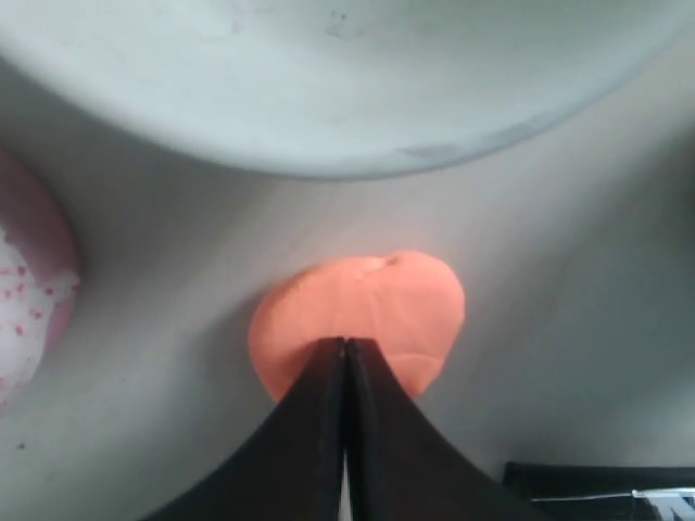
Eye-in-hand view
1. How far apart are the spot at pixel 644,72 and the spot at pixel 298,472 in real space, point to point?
12.0 cm
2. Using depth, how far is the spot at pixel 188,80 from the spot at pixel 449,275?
7.6 cm
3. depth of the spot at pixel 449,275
12.7 cm
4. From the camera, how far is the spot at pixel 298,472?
6.8 cm
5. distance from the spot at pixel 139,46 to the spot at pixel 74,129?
5.3 cm
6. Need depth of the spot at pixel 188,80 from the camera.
7.6 cm
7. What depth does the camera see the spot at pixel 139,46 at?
7.6 cm
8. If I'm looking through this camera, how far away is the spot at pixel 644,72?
12.9 cm
